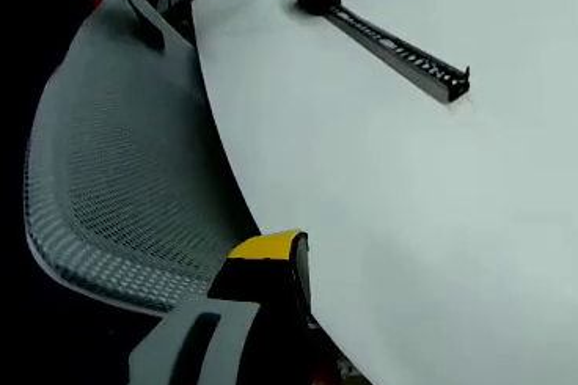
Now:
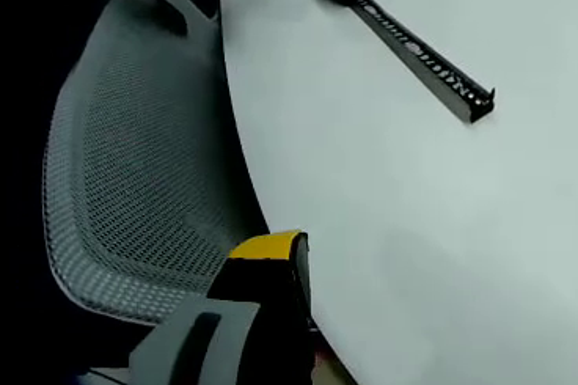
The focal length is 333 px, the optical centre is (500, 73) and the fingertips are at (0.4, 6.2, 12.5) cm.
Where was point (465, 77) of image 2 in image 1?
[440, 62]
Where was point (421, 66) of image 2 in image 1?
[397, 59]
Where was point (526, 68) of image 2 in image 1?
[498, 58]
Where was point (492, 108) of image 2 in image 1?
[469, 87]
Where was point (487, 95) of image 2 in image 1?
[462, 74]
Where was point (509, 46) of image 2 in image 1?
[479, 36]
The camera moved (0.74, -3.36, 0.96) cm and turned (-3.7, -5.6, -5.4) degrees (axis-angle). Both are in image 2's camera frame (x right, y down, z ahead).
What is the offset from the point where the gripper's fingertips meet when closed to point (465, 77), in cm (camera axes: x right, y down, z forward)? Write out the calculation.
In image 1: (440, 62)
Lens distortion: small
Without the rotation = (440, 62) rotated by (3.7, 5.6, 5.4) degrees = (475, 37)
Parallax in y = 37 - 77 = -40 px
Pixels from centre = 37 - 73 = -36 px
Depth = (focal length * move down - pixels from centre * move ahead) / parallax = (333 * (-3.36) - (-36) * 0.96) / (-40) = (-1118.88 - (-34.56)) / (-40) = -1084.32 / (-40) = 27.1 cm
Right of the camera = (x - centre x) * depth / focal length = (465 - 500) * 27.1 / 333 = -2.8 cm
Down from the camera = (y - centre y) * depth / focal length = (77 - 73) * 27.1 / 333 = 0.3 cm
From the fingertips = (right, down, depth) - fingertips = (-2.8, 0.3, 27.1) - (0.4, 6.2, 12.5) = (-3.2, -5.9, 14.6) cm
Would closing now pinch that exact spot? no
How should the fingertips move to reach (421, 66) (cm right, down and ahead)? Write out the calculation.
In image 1: (397, 59)
Lens distortion: small
Without the rotation = (397, 59) rotated by (3.7, 5.6, 5.4) degrees = (434, 30)
Parallax in y = 30 - 66 = -36 px
Pixels from centre = 30 - 73 = -43 px
Depth = (focal length * move down - pixels from centre * move ahead) / parallax = (333 * (-3.36) - (-43) * 0.96) / (-36) = (-1118.88 - (-41.28)) / (-36) = -1077.6 / (-36) = 29.9 cm
Right of the camera = (x - centre x) * depth / focal length = (421 - 500) * 29.9 / 333 = -7.1 cm
Down from the camera = (y - centre y) * depth / focal length = (66 - 73) * 29.9 / 333 = -0.6 cm
From the fingertips = (right, down, depth) - fingertips = (-7.1, -0.6, 29.9) - (0.4, 6.2, 12.5) = (-7.5, -6.8, 17.4) cm
Would closing now pinch that exact spot? no
